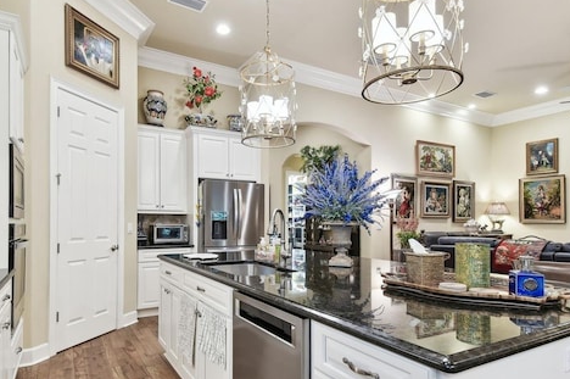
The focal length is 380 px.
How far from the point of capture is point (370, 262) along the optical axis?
8.85 ft

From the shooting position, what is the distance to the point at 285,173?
8.36m

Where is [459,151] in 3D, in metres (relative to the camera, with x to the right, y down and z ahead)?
(3.60, -0.77, 8.07)

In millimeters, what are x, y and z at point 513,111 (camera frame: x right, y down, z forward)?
(4740, -1609, 8214)

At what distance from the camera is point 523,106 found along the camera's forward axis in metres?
7.93

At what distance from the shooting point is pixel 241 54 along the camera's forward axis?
5.26 metres

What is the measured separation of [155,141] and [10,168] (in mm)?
2582

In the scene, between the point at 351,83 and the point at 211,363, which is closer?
the point at 211,363

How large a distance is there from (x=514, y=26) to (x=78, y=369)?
5791 mm

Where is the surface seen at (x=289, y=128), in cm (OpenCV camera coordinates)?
(3, -58, 366)

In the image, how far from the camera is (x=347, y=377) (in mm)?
1198

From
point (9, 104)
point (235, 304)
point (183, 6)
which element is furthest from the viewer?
point (183, 6)

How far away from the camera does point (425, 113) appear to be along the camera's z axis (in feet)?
24.8

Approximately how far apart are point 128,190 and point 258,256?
215cm

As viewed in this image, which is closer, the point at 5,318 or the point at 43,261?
the point at 5,318

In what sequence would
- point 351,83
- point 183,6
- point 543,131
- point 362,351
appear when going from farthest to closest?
point 543,131
point 351,83
point 183,6
point 362,351

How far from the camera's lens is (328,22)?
454 cm

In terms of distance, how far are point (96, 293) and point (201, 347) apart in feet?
6.68

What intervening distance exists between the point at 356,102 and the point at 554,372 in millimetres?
5742

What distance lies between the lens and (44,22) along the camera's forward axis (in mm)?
3278

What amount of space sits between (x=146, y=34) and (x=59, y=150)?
198 centimetres

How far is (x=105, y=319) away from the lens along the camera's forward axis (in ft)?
12.4

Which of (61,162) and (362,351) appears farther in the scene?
(61,162)
